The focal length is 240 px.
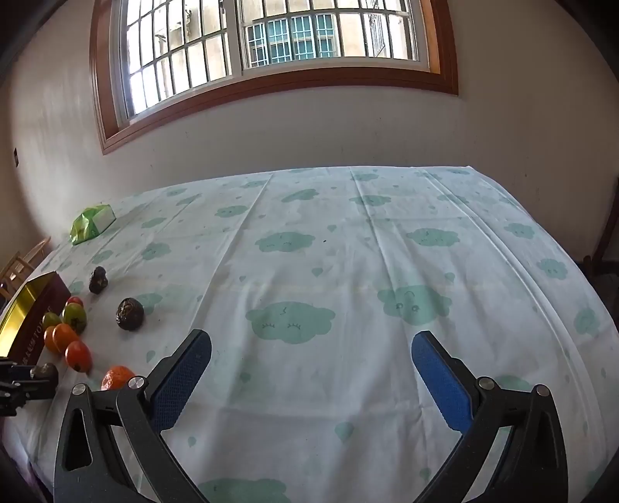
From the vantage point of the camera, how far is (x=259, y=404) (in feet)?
0.443

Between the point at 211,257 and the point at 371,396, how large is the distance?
0.239 metres

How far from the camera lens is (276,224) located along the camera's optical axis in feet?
1.086

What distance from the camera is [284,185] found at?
18.14 inches

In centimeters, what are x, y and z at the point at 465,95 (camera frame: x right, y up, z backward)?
(53.3, 57.4, -53.5)

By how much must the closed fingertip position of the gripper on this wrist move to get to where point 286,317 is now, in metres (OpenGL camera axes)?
(-0.021, -0.010, -0.067)

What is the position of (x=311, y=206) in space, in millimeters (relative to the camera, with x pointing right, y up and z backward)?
(1, 88, -368)

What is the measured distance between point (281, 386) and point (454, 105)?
0.905 meters

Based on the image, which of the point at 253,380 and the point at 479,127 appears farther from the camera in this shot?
the point at 479,127

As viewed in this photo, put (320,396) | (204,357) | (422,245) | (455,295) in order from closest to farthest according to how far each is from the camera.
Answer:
(204,357)
(320,396)
(455,295)
(422,245)

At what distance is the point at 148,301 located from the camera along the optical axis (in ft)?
0.737

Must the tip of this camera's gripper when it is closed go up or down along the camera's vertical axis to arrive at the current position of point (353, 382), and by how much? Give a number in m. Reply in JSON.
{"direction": "down", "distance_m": 0.044}

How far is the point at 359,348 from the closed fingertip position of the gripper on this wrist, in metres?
0.057

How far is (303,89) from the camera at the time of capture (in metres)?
0.619

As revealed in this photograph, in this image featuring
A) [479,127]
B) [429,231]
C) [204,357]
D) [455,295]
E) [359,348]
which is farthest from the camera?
[479,127]

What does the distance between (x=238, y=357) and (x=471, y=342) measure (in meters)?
0.183

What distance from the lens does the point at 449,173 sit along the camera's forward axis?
0.474m

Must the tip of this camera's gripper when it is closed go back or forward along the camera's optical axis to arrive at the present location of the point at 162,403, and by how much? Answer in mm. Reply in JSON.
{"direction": "back", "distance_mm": 71}

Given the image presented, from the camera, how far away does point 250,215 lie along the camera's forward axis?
364 millimetres

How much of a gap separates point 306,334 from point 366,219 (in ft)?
0.633

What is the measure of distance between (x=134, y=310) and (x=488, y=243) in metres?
0.423

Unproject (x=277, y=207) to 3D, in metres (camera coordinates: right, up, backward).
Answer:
(-0.053, 0.089, -0.377)

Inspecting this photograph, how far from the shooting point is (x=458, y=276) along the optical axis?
21.0 cm

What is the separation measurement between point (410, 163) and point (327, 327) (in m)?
0.742

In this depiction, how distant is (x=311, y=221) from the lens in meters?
0.326

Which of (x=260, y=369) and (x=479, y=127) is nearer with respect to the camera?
(x=260, y=369)

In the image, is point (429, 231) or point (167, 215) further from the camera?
point (167, 215)
